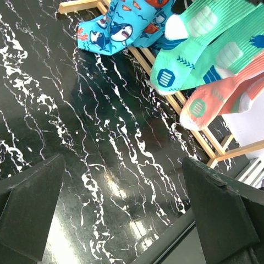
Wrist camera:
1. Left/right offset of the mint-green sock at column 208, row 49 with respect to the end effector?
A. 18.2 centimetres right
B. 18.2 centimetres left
A.
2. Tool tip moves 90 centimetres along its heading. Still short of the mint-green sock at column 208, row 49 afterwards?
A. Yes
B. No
B.
